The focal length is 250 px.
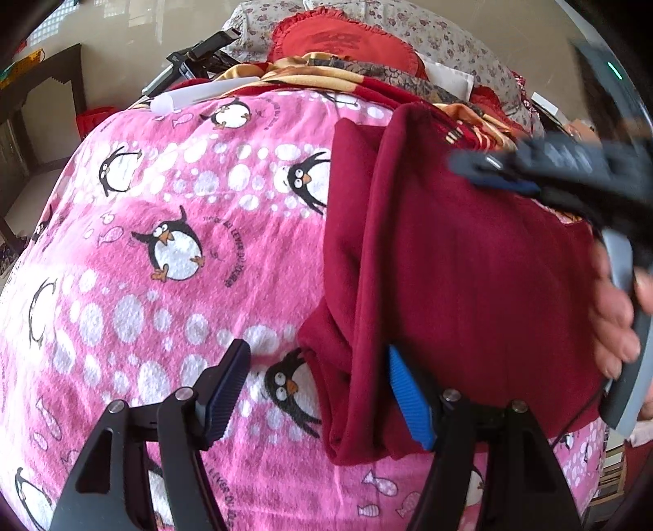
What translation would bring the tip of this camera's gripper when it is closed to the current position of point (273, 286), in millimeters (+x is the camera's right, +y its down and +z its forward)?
(-23, -31, 10)

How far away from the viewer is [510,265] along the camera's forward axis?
11.8cm

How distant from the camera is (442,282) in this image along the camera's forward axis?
0.380ft

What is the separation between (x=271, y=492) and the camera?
0.091 metres

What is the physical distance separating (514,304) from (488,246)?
0.038m

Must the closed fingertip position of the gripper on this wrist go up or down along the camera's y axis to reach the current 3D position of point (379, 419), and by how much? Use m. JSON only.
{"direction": "down", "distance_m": 0.030}

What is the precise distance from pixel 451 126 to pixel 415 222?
8.81 inches

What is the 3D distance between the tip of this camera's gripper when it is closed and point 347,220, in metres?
0.069

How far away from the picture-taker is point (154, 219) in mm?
134

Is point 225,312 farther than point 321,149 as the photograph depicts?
No

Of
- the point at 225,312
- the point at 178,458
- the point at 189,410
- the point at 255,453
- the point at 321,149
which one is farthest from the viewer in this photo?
the point at 321,149

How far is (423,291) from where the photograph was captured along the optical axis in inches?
4.50

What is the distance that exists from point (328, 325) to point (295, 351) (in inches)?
0.93

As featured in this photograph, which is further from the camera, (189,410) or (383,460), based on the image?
(383,460)

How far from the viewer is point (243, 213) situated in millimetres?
154

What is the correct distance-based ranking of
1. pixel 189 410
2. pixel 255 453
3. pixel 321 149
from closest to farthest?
pixel 189 410, pixel 255 453, pixel 321 149

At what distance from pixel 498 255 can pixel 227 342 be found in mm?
161

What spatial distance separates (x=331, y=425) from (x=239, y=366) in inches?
2.19

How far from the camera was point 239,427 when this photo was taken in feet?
0.340

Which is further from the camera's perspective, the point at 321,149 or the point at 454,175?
the point at 321,149

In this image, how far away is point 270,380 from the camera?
119 millimetres

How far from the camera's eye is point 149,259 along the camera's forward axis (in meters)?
0.120

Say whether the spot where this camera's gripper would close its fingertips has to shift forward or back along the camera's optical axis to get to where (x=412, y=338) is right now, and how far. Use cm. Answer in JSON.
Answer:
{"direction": "back", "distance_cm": 2.3}

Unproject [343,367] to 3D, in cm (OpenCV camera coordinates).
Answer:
(1.4, 4.4, 12.0)

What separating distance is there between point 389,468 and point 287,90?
0.316 metres

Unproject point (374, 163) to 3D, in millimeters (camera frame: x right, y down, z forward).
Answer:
(35, -68, 132)

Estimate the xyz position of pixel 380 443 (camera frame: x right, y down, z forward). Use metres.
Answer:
(0.031, 0.078, 0.097)
